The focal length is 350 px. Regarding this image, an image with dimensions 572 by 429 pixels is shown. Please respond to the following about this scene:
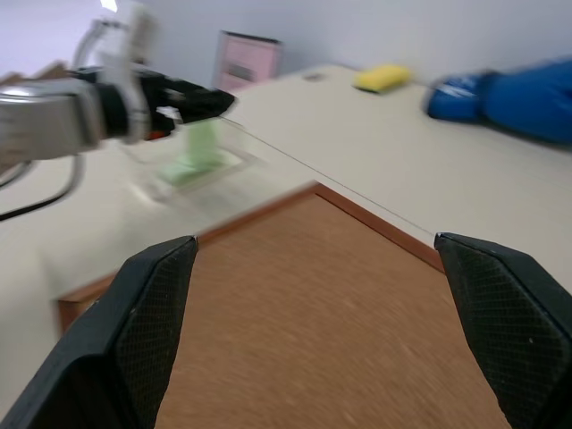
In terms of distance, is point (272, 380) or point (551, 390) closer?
point (551, 390)

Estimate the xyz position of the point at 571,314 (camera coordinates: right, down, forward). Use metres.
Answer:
(0.050, 0.017, 0.060)

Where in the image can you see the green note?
(198, 152)

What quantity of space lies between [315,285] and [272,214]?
0.410ft

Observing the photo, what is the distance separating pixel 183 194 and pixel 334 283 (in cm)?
24.3

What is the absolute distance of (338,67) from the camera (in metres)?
0.878

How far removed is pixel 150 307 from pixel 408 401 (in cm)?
20.9

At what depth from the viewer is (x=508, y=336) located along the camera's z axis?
0.068 meters

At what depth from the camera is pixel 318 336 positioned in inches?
10.23

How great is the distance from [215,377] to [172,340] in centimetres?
17.9

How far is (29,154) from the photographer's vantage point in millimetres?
258

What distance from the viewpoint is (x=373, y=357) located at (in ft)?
0.798

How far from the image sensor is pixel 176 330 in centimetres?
8.2

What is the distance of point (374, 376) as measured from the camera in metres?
0.232

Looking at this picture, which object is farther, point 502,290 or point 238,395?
point 238,395

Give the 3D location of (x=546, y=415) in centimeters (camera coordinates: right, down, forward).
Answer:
(4.7, 3.5, 6.1)

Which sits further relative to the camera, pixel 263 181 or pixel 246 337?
pixel 263 181

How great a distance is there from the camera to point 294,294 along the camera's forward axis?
0.295 metres
